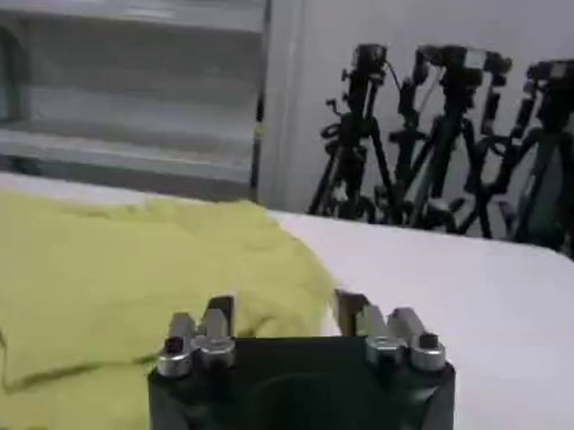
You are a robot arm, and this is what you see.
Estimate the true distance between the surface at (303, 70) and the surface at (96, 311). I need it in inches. About 51.4 in apart.
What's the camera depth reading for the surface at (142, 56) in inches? 51.0 in.
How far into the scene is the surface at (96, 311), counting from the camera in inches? Close to 11.0 in.
